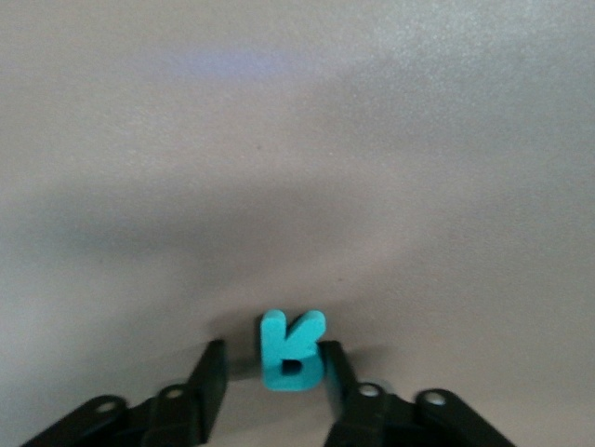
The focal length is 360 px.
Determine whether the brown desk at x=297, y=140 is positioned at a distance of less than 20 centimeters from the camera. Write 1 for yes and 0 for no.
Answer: 1
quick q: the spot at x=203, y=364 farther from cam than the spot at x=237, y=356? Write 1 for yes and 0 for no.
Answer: 0
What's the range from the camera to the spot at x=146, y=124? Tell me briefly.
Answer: The depth of the spot at x=146, y=124 is 13.3 centimeters.
